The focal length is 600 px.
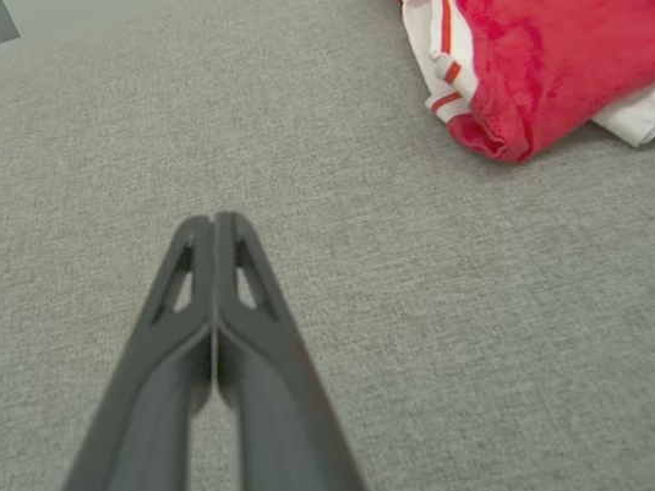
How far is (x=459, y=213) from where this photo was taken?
0.225 m

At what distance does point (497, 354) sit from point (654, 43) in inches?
5.02

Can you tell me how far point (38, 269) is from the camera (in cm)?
22.5

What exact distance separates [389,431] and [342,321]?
0.120 feet

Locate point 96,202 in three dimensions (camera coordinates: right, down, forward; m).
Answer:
(-0.098, -0.017, 0.246)

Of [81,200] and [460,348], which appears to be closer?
[460,348]

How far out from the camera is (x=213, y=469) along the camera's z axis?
17.4cm

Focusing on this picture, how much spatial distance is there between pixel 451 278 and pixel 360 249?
0.100ft

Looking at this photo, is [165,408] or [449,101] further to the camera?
[449,101]

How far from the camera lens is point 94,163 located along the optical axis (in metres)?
0.264

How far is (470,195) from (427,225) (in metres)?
0.021

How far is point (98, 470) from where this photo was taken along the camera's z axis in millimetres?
61

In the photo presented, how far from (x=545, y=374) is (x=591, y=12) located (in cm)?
13.6

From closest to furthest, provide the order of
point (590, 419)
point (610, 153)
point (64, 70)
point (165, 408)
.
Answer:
point (165, 408) < point (590, 419) < point (610, 153) < point (64, 70)

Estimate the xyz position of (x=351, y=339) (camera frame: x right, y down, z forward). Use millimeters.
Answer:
(7, 29, 197)

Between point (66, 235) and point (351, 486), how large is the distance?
0.203 meters

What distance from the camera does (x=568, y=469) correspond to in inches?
6.82

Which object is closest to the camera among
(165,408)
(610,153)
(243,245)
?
(165,408)

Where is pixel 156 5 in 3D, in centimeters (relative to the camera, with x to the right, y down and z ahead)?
(-11.7, -16.8, 39.9)

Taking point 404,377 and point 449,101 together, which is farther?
point 449,101

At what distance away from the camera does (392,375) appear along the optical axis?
0.190 metres

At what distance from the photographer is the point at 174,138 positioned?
0.269m

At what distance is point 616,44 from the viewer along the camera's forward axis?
23.4 cm
